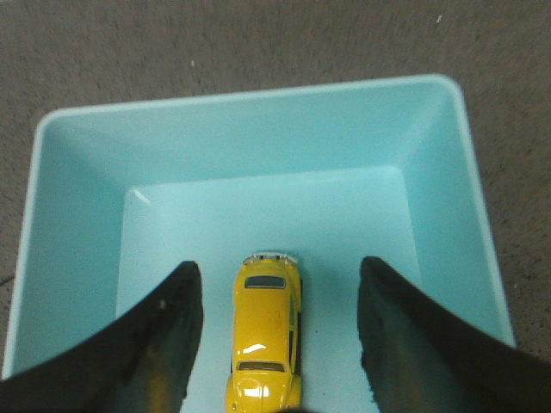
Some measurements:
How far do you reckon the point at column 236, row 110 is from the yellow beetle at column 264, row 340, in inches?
5.2 inches.
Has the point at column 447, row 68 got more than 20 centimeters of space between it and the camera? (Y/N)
Y.
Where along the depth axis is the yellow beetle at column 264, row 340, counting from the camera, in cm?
24.8 centimeters.
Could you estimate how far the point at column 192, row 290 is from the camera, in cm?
10.4 centimeters.
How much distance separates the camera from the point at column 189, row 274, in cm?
10.1 centimeters.
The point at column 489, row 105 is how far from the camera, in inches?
13.1 inches.
